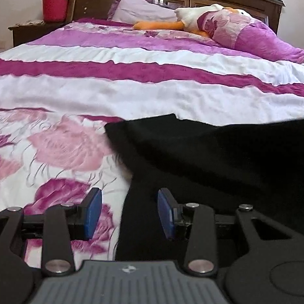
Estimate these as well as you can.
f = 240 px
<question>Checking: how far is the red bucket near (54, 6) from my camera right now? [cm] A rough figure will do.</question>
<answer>about 164 cm</answer>
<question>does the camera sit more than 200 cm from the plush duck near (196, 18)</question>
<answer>no</answer>
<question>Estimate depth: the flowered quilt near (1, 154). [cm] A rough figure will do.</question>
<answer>about 27 cm</answer>
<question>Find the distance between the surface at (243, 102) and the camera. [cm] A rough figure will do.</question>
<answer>about 49 cm</answer>
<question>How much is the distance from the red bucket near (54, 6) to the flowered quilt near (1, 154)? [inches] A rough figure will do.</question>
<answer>about 76 in</answer>
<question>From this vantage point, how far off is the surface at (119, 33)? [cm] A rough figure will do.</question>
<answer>about 130 cm</answer>
